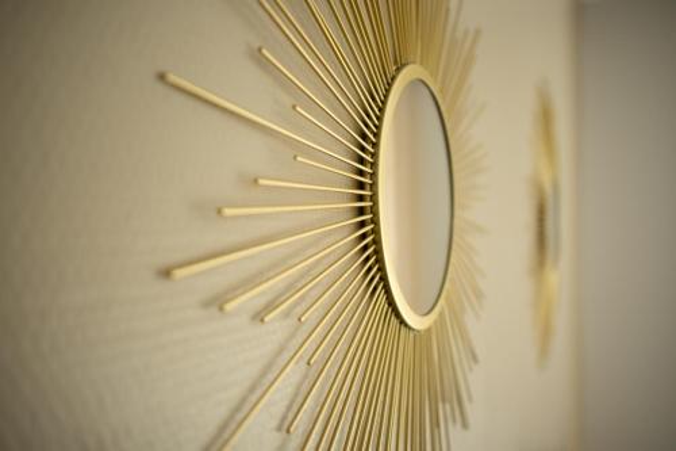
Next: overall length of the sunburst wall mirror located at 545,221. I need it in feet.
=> About 2.2 feet
